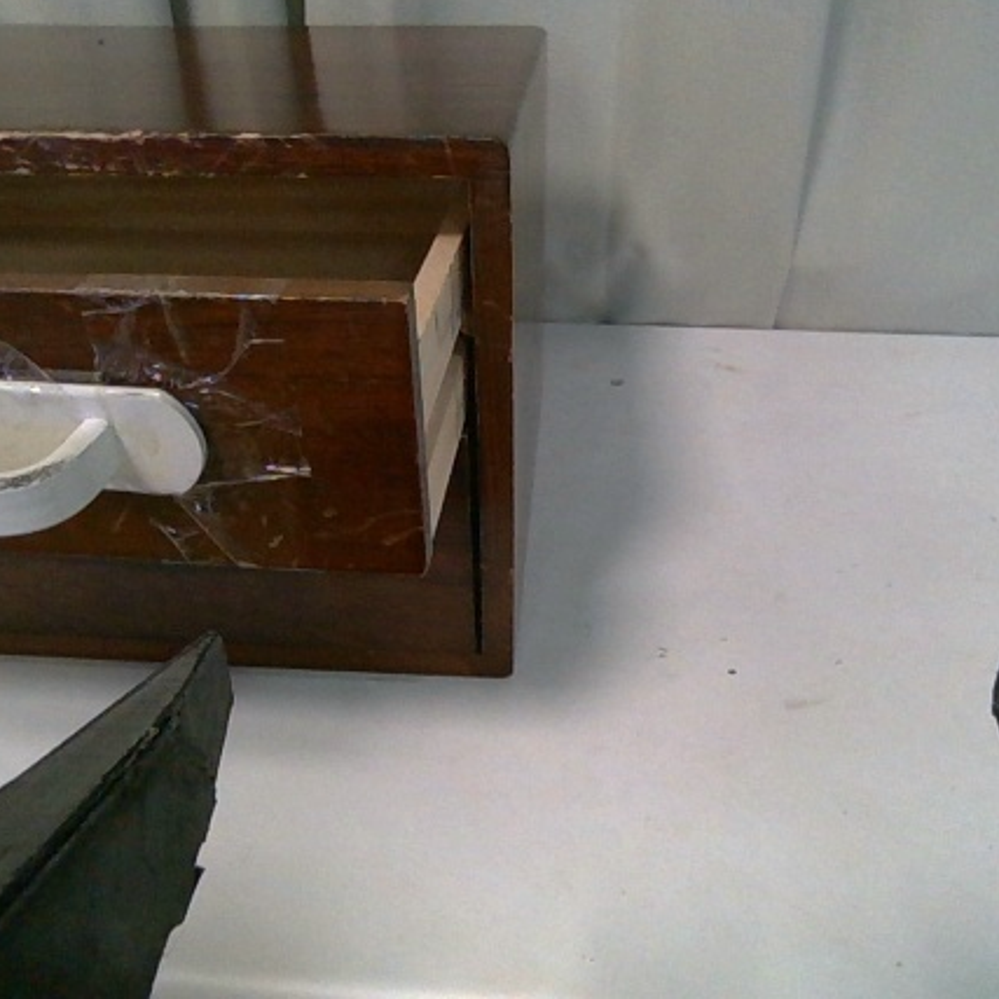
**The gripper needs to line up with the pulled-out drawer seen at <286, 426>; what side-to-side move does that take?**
63 millimetres to the left.

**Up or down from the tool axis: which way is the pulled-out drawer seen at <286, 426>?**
Down.

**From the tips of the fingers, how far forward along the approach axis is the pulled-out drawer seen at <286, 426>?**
Approximately 116 millimetres.

